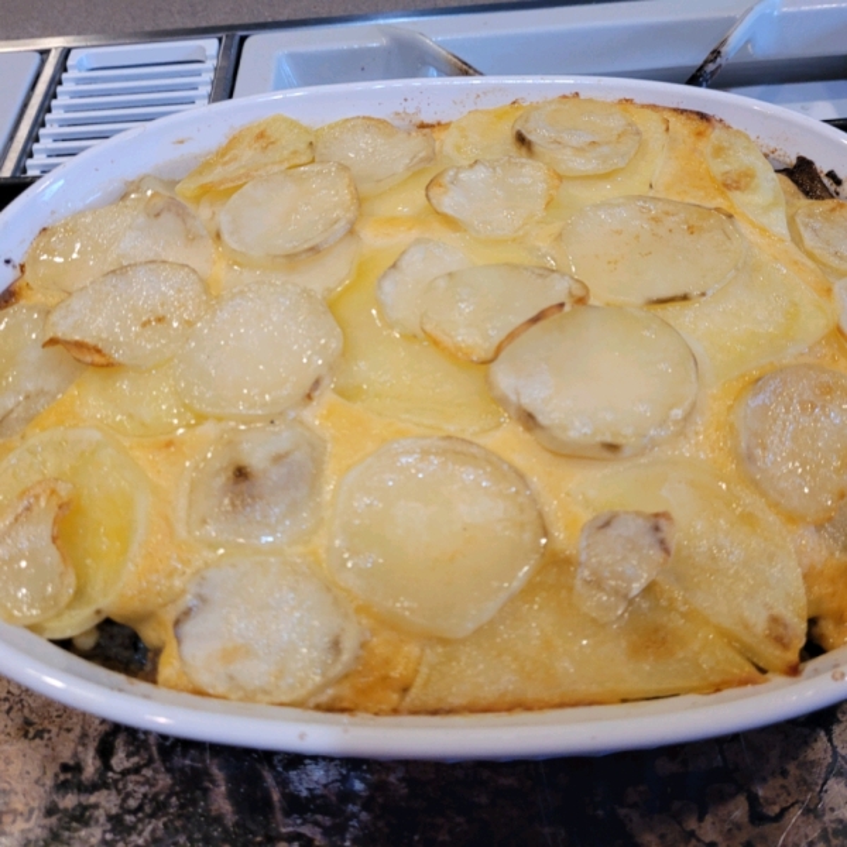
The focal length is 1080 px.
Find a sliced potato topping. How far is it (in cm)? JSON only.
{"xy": [435, 534], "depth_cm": 28.3}
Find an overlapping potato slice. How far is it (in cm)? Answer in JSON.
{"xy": [576, 655], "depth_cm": 28.0}
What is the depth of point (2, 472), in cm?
30.3
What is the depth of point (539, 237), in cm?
34.0
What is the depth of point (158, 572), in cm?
29.0
